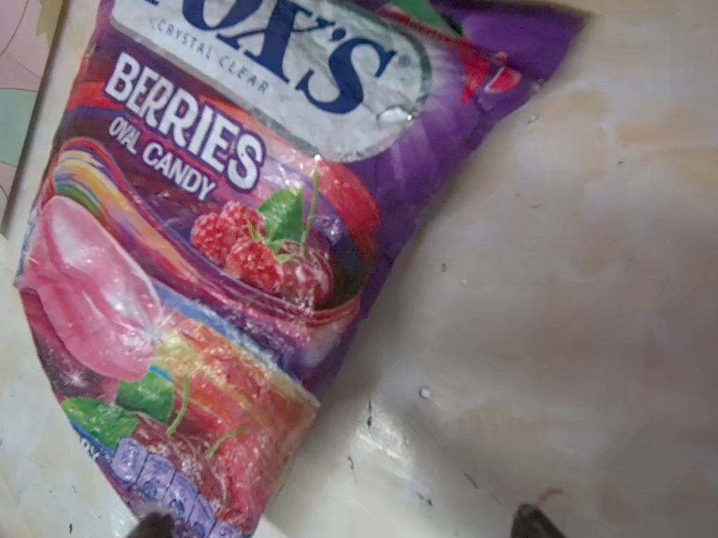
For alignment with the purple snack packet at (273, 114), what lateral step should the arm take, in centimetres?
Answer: Left: 1.3 cm
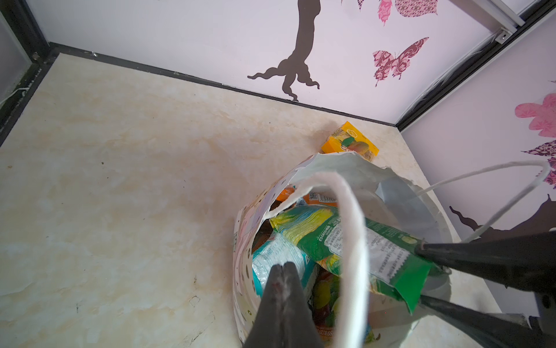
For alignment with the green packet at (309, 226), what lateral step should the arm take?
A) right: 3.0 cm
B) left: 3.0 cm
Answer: A)
